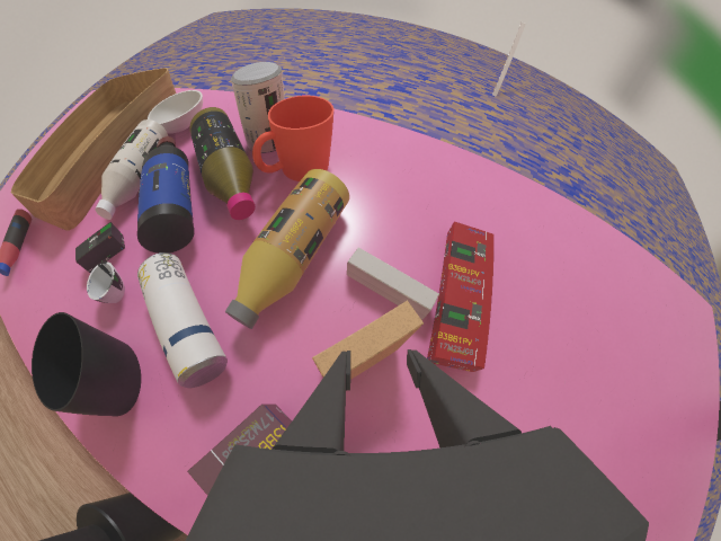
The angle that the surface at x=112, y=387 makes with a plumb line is 1 degree.
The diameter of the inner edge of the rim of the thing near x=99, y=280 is 1.7 inches.
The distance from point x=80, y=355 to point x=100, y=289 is 3.4 inches.
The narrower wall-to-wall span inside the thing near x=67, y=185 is 9.7 inches.
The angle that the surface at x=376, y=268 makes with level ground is 0 degrees.
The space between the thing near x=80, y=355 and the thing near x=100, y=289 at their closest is 1.5 inches.
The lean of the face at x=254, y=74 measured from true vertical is 88 degrees.
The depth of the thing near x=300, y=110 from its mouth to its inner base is 3.4 inches.
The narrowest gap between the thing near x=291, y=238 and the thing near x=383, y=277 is 1.3 inches.
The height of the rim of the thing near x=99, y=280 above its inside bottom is 1.3 inches.
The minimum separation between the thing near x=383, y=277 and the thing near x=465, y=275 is 0.3 inches.
